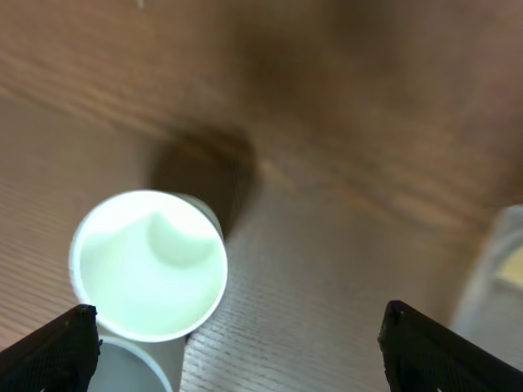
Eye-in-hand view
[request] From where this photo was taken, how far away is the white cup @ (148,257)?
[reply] roughly 228 mm
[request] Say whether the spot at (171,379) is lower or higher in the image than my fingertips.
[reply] lower
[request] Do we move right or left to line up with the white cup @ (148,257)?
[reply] left
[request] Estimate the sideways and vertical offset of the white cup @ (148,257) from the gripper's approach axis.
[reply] left 53 mm; down 63 mm
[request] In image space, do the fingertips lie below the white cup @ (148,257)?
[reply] yes
